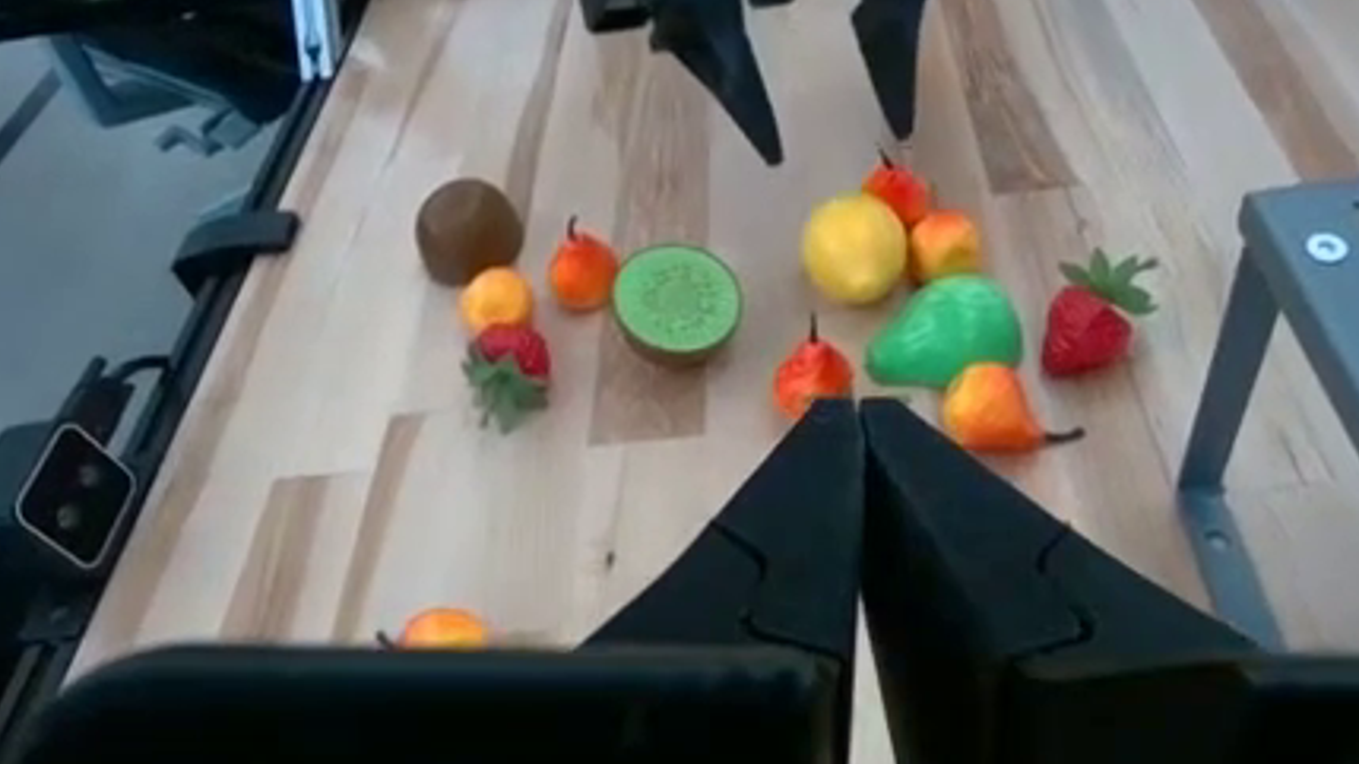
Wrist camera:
Toward the halved green kiwi at (679, 286), how far does the small orange fruit at (495, 302) need to go in each camera direction: left/right, up/down, forward/back?
3.1 inches to the right, then 0.3 inches up, then 0.8 inches back
Is the halved green kiwi at (679, 286) under 1.3 inches wide? Return a boolean.
false
